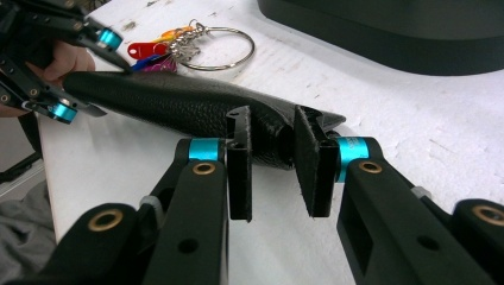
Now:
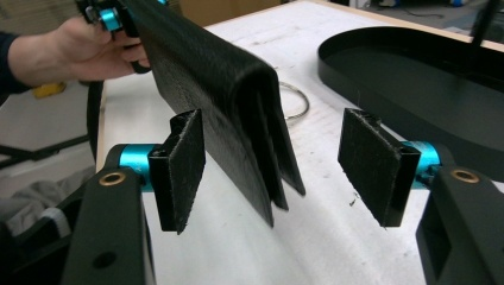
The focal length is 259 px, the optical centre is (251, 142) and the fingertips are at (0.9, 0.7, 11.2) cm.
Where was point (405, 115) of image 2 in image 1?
[353, 28]
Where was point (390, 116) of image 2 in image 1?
[339, 34]
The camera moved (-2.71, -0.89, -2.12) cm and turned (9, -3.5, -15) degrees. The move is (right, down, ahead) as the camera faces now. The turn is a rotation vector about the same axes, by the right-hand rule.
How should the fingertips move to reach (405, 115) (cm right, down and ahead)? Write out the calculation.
In image 1: (353, 28)
Lens distortion: small
With the camera's turn undone = (353, 28) rotated by (-9, 3.5, 15) degrees = (387, 102)
Shift in x = 387 - 405 = -18 px
Pixels from centre = 387 - 251 = 136 px
Depth = (focal length × move right - pixels from centre × move ahead) / shift = (259 × (-2.71) - 136 × (-2.12)) / (-18) = (-701.89 - (-288.32)) / (-18) = -413.57 / (-18) = 23.0 cm
Right of the camera = (x - centre x) × depth / focal length = (405 - 251) × 23.0 / 259 = 13.7 cm
Down from the camera = (y - centre y) × depth / focal length = (115 - 142) × 23.0 / 259 = -2.4 cm
From the fingertips = (right, down, depth) - fingertips = (13.7, -2.4, 23.0) - (0.9, 0.7, 11.2) = (12.8, -3.1, 11.8) cm
Between the fingers? no
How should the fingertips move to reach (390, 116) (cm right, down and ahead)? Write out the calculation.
In image 1: (339, 34)
Lens distortion: small
With the camera's turn undone = (339, 34) rotated by (-9, 3.5, 15) degrees = (372, 104)
Shift in x = 372 - 390 = -18 px
Pixels from centre = 372 - 251 = 121 px
Depth = (focal length × move right - pixels from centre × move ahead) / shift = (259 × (-2.71) - 121 × (-2.12)) / (-18) = (-701.89 - (-256.52)) / (-18) = -445.37 / (-18) = 24.7 cm
Right of the camera = (x - centre x) × depth / focal length = (390 - 251) × 24.7 / 259 = 13.3 cm
Down from the camera = (y - centre y) × depth / focal length = (116 - 142) × 24.7 / 259 = -2.5 cm
From the fingertips = (right, down, depth) - fingertips = (13.3, -2.5, 24.7) - (0.9, 0.7, 11.2) = (12.4, -3.2, 13.5) cm
Between the fingers? no
